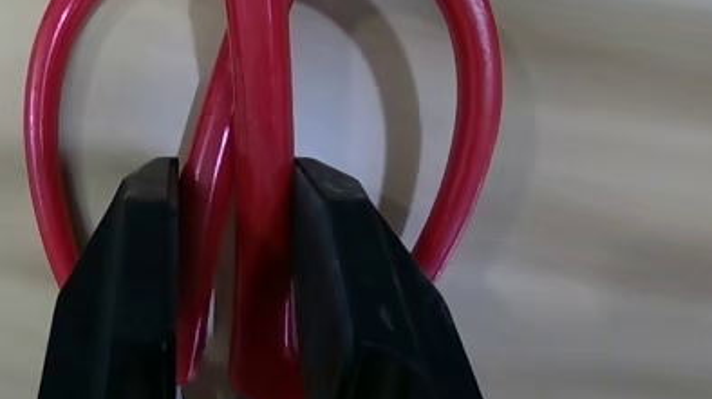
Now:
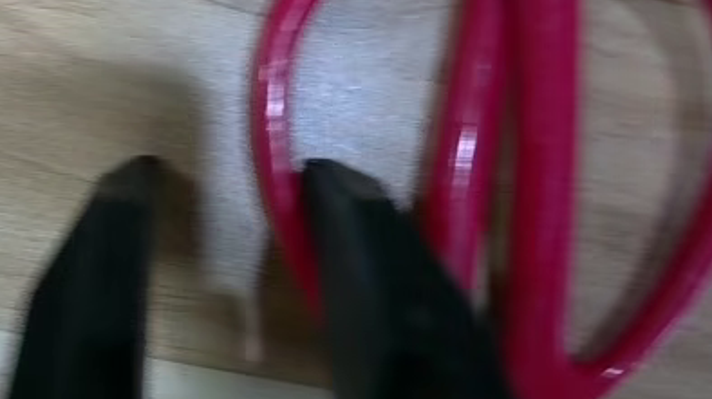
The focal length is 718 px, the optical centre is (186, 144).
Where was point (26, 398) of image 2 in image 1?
on the gripper
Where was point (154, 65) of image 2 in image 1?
hidden
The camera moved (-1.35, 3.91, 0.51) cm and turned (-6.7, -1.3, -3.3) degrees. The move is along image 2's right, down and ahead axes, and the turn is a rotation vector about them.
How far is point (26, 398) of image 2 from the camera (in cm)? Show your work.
Same point in image 1: it moves with the camera, so can't triangulate
Depth by eye ≈ 7.3 cm
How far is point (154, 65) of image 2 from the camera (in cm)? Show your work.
Same point in image 1: hidden, so can't triangulate
Depth by eye ≈ 12.1 cm
